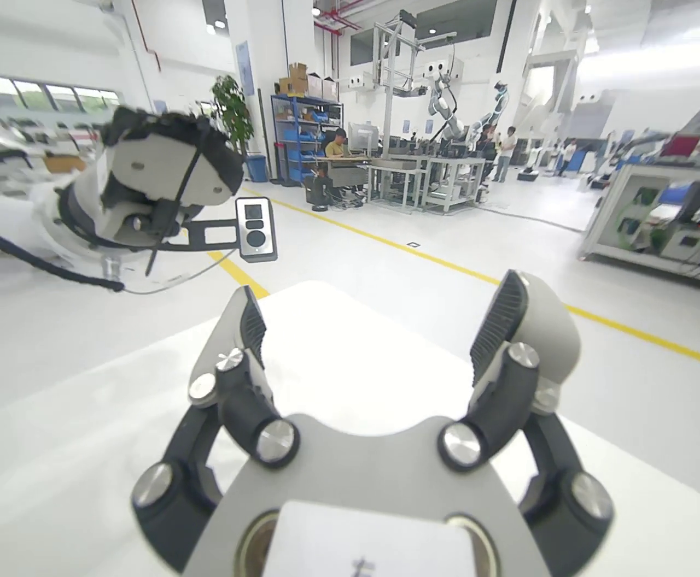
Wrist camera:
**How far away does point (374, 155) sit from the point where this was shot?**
Around 4.165 m

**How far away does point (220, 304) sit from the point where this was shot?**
Around 1.642 m

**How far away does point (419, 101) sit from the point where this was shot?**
Around 4.272 m

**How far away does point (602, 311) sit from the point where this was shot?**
Around 1.763 m

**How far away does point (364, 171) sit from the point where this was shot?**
Around 4.161 m

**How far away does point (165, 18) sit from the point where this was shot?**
Around 4.971 m

